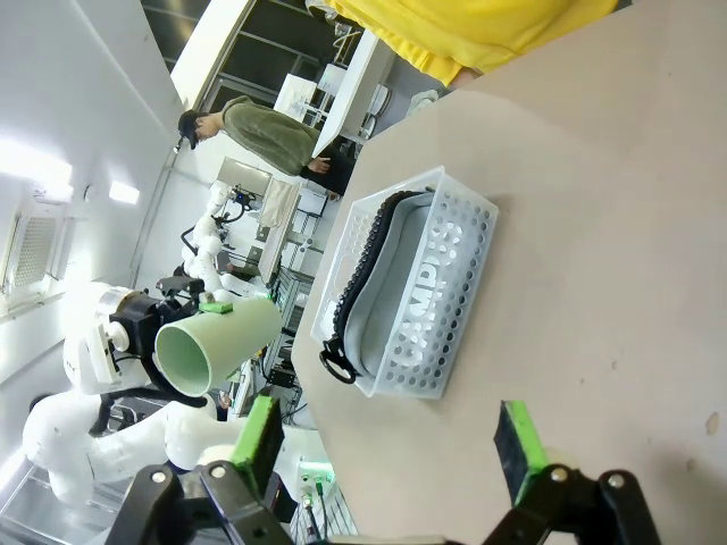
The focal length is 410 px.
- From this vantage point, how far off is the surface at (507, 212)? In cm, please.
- 36.7 centimetres
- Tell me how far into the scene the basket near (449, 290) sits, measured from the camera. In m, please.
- 0.370 metres
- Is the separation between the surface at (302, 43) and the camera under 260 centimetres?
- no
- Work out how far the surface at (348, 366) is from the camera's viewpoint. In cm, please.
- 37.0 centimetres
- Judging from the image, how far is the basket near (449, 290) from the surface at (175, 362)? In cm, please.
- 32.2 centimetres
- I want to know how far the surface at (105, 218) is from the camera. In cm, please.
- 344.7 centimetres
